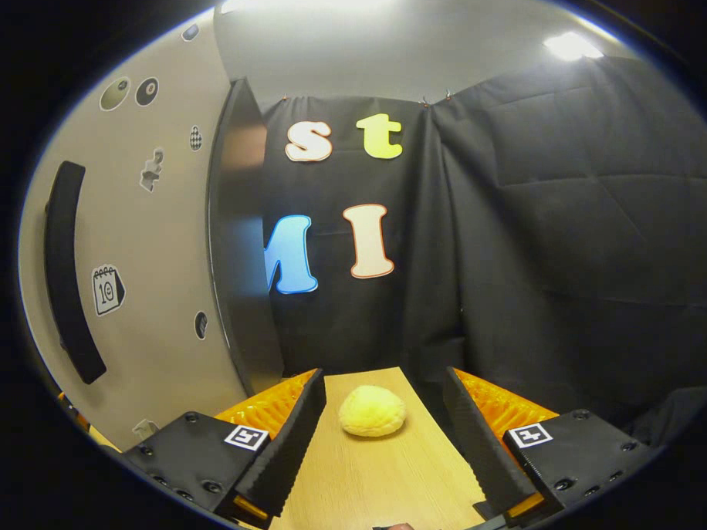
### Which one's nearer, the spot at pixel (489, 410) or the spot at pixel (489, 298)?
The spot at pixel (489, 410), it seems.

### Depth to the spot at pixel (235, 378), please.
It's roughly 13.8 inches from the lens.

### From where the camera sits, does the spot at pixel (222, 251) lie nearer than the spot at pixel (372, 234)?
Yes.

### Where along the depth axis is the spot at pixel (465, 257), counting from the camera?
About 33.1 inches.

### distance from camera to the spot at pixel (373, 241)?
I'd say 36.8 inches.

